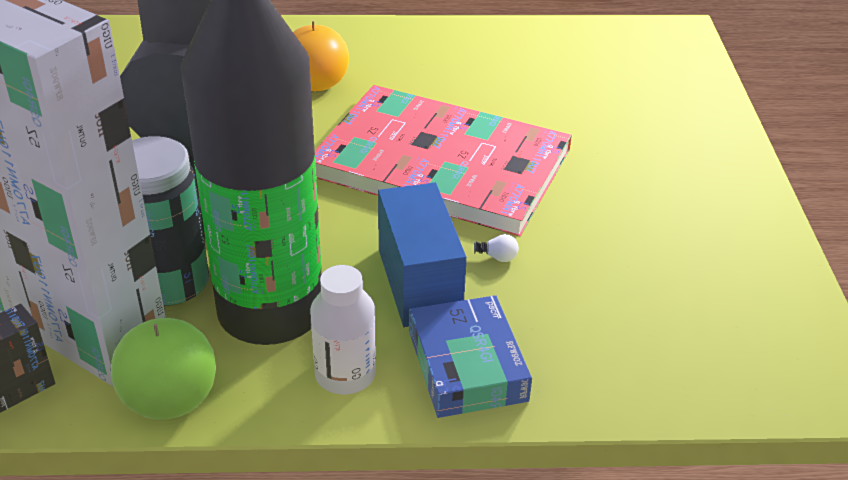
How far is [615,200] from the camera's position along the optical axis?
1.009 meters

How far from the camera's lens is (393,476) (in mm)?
1775

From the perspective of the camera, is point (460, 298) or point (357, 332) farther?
point (460, 298)

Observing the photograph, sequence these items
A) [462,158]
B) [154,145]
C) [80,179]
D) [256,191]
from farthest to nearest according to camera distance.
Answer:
1. [462,158]
2. [154,145]
3. [256,191]
4. [80,179]

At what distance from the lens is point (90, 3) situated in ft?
9.803

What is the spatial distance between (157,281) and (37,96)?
0.199m

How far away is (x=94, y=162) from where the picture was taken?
0.706m

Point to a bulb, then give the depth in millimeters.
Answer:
(498,248), 924 millimeters

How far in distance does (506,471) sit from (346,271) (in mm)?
1088

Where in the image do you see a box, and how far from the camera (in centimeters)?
[469, 356], 81.4 centimeters

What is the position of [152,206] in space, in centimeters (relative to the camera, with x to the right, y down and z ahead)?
(-20.6, -2.5, 81.5)

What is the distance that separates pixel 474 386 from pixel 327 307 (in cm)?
12.3

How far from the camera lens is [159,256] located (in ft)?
2.778

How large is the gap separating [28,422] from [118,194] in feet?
0.633

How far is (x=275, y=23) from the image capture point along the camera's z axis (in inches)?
28.02

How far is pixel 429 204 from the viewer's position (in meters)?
0.890

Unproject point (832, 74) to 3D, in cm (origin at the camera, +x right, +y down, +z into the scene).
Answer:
(105.4, -42.7, 277.4)

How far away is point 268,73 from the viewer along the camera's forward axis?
709 mm

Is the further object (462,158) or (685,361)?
(462,158)
